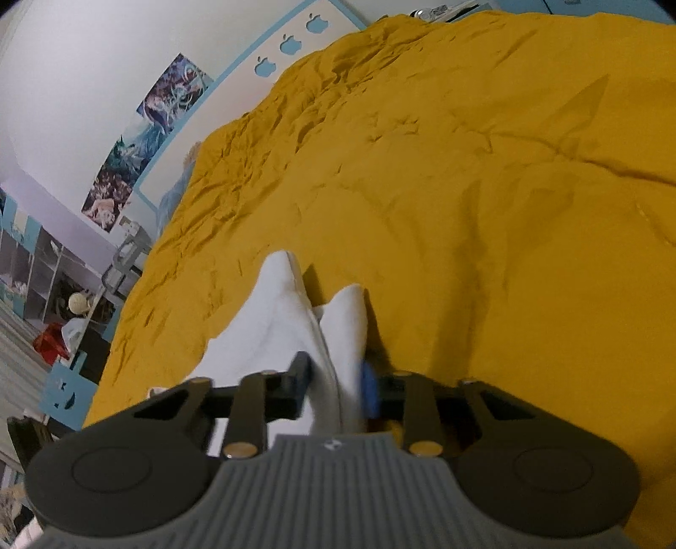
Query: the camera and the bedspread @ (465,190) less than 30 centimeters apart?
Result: yes
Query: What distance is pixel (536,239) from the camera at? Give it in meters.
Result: 0.106 meters
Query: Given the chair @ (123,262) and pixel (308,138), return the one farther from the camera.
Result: the chair @ (123,262)
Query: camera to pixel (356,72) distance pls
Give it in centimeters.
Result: 78.7 centimeters
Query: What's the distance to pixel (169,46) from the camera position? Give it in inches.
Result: 44.5 inches
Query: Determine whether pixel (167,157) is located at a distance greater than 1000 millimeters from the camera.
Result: yes
